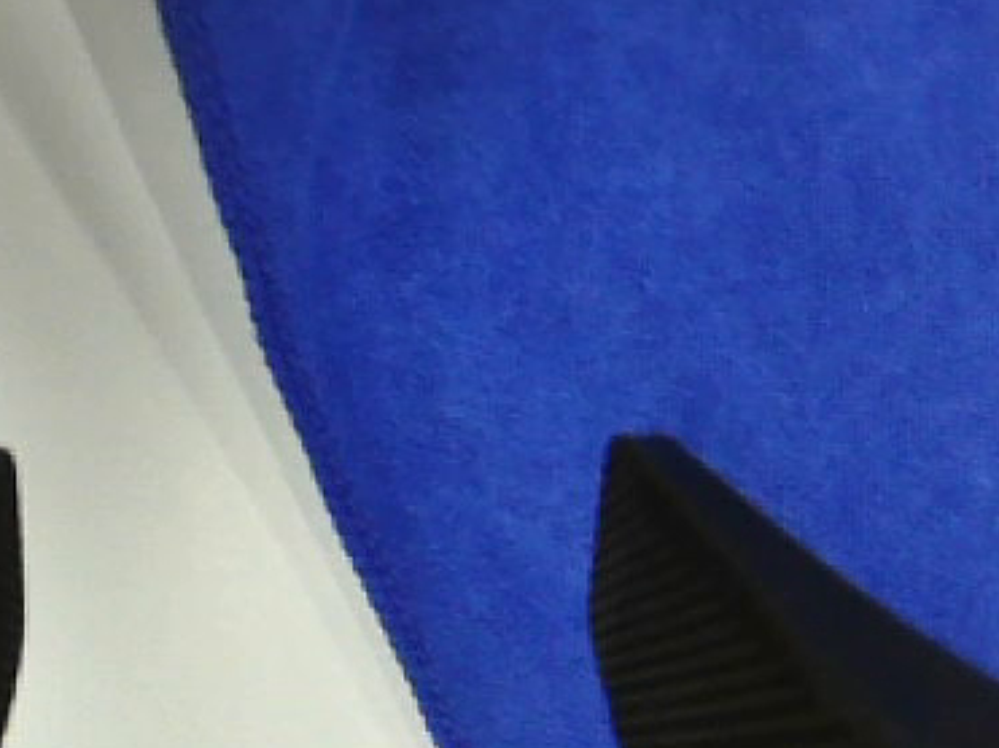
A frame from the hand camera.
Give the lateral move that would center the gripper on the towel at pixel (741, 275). For the towel at pixel (741, 275): 7cm to the right.
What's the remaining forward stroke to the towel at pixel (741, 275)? 8cm from the fingertips.
